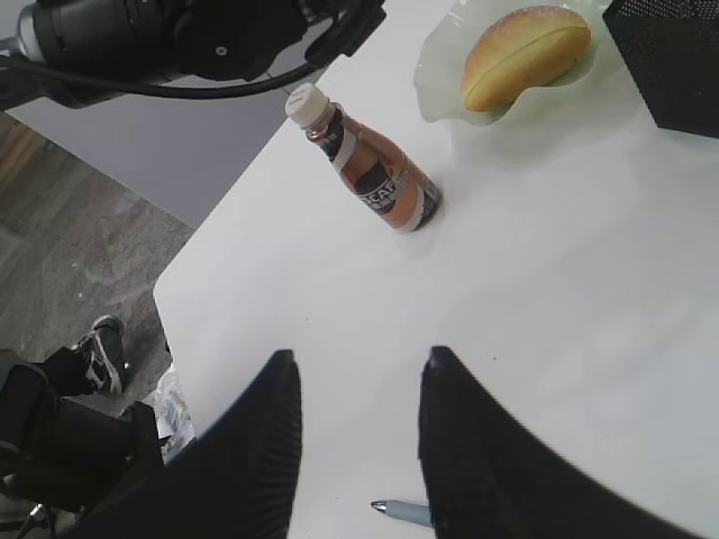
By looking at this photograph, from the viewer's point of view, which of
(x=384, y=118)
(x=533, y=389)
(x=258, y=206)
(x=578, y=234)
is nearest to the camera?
(x=533, y=389)

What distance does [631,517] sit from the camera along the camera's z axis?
63 millimetres

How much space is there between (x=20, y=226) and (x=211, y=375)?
18.085ft

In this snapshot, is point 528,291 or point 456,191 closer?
point 528,291

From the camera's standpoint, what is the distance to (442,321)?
17.32 inches

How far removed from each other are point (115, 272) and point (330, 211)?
2878mm

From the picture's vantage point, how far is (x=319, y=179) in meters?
0.68

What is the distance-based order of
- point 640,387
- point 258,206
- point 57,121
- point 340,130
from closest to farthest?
1. point 640,387
2. point 340,130
3. point 258,206
4. point 57,121

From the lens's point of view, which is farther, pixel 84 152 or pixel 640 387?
pixel 84 152

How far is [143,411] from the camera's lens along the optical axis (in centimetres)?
62.6

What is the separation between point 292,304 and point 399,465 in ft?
0.76

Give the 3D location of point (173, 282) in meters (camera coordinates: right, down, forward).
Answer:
(-0.276, 0.051, 0.811)

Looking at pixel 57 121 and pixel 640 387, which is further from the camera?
pixel 57 121

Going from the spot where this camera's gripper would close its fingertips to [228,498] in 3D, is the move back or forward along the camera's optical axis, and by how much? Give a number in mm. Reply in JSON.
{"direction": "back", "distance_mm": 54}

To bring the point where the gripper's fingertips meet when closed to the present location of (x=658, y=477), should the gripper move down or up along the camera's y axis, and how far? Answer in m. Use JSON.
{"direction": "down", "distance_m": 0.096}

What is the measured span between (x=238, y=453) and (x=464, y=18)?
56.5 centimetres

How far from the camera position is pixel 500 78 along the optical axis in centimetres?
47.5

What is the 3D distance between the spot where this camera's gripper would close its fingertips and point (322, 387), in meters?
0.38

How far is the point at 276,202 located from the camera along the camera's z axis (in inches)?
28.45

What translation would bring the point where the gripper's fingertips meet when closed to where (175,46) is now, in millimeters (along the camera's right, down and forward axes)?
(-93, -127, 159)

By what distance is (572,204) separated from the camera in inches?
16.37

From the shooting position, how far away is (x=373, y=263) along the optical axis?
531 millimetres

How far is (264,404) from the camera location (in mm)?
91

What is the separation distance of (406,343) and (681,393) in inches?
8.00

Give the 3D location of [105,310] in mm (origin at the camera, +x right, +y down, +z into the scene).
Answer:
(-1368, 335, 2962)

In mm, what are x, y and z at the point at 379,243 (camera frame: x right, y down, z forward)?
(18, -5, 541)

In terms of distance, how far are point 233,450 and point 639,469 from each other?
29.3 centimetres
